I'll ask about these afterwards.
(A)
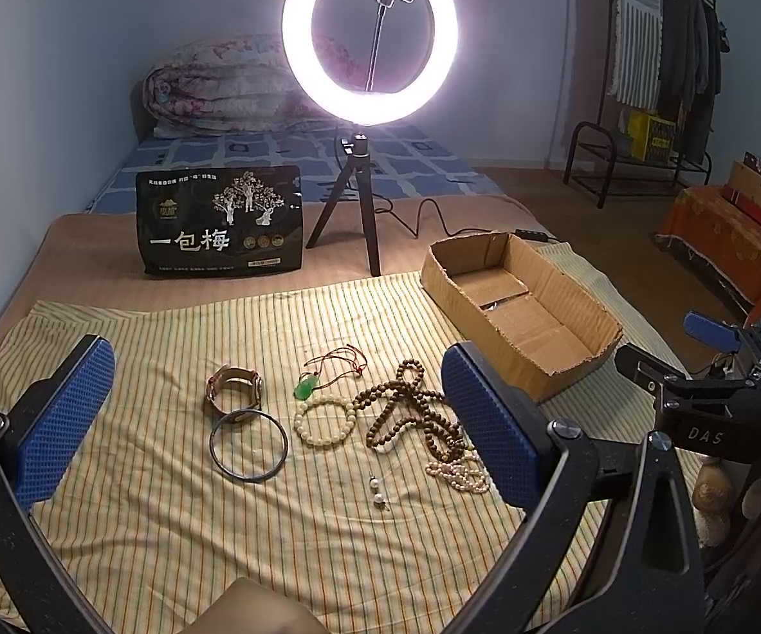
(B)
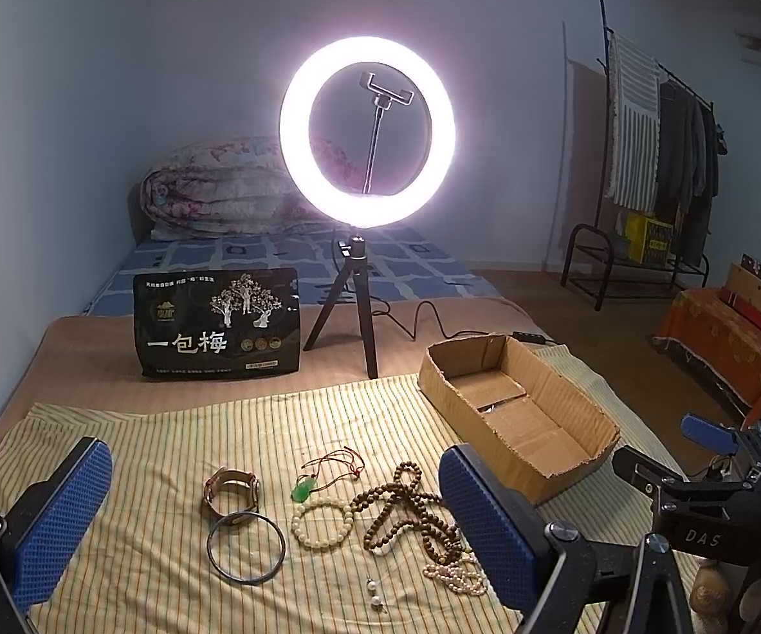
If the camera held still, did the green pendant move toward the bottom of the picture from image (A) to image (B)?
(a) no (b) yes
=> (b) yes
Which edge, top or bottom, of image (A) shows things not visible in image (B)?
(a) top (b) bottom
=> (b) bottom
